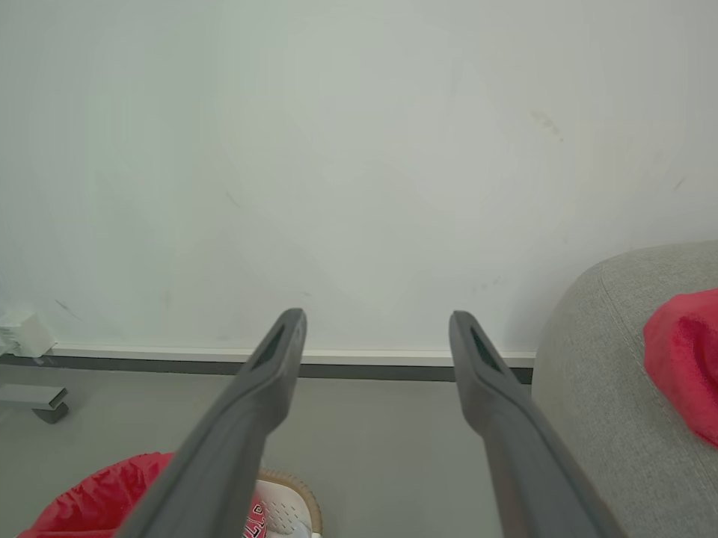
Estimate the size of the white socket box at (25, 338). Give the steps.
Real span ≈ 11.8 cm
Opposite edges: (7, 312), (39, 358)
Span in the image = √((39 - 7)² + (358 - 312)²) = 56 px
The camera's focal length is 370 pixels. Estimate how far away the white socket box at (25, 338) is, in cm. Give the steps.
Distance = focal length × real span / span in the image = 370 × 11.8 / 56 = 78.0 cm
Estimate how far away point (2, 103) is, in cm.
49.9
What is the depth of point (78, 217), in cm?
59.6
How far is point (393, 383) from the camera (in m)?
0.69
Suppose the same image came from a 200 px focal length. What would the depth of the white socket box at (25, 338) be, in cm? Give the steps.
Distance = focal length × real span / span in the image = 200 × 11.8 / 56 = 42.1 cm
